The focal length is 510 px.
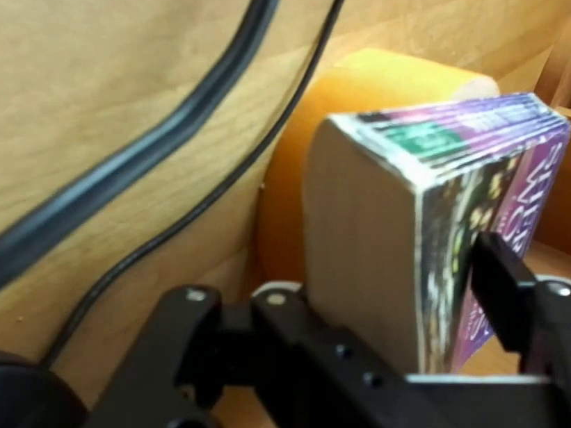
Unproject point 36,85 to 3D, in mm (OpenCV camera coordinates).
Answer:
(-52, -27, 111)

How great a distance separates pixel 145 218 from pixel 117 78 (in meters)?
0.042

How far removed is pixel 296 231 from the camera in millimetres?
176

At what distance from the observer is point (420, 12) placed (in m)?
0.228

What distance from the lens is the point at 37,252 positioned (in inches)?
4.98

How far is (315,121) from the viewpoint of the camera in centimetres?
17.6

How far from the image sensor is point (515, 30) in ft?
1.121

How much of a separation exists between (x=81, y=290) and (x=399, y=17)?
0.166 m

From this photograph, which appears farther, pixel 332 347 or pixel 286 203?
pixel 286 203

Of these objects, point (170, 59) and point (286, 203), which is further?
point (286, 203)

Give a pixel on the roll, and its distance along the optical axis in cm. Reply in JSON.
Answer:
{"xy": [287, 186], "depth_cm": 17.6}

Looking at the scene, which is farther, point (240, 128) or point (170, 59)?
point (240, 128)

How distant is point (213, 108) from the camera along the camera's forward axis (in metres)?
0.152

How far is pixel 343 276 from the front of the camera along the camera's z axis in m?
0.124

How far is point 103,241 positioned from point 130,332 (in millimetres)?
37

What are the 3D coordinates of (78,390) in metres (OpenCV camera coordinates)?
(-0.060, 0.052, 0.155)

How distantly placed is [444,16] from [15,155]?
0.211 meters

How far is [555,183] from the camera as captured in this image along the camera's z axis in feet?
1.623
